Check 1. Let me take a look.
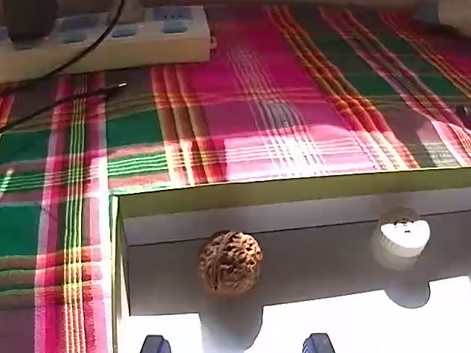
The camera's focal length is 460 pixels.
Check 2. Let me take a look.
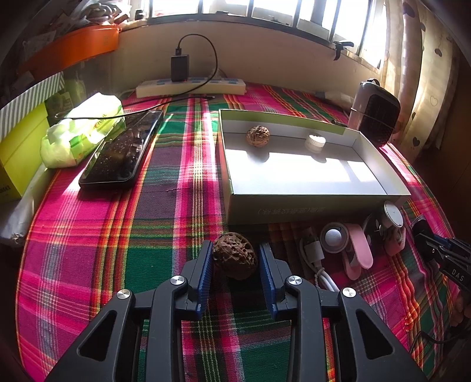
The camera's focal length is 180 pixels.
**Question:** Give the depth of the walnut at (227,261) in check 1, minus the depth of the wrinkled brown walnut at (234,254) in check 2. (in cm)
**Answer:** 9.1

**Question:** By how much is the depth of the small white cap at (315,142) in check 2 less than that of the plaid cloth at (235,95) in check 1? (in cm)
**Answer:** 10.4

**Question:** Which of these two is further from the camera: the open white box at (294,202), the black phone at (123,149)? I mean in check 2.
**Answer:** black phone

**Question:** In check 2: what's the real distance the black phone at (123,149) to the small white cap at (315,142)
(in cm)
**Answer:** 24.3

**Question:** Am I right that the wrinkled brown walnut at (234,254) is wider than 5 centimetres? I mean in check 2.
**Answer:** Nope.

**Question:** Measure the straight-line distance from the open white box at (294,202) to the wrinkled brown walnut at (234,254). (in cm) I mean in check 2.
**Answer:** 6.1

